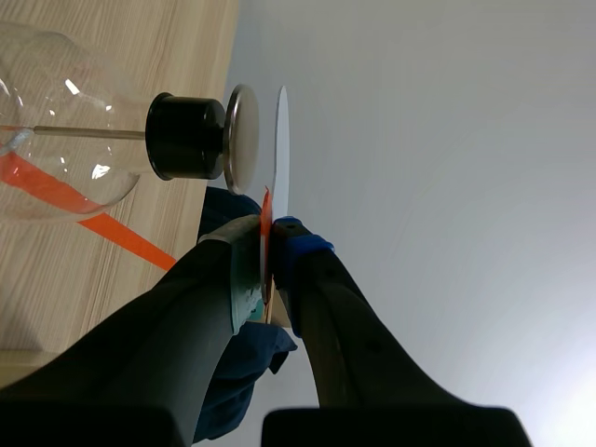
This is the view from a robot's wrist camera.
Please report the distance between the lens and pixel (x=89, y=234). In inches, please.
That's 12 inches.
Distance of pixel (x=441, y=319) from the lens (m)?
About 0.88 meters.
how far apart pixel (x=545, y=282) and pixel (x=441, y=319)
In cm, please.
roughly 26 centimeters
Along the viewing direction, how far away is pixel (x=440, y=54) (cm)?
71 centimeters or so.
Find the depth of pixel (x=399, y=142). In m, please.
0.76 meters.
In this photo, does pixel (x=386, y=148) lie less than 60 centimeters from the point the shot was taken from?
no
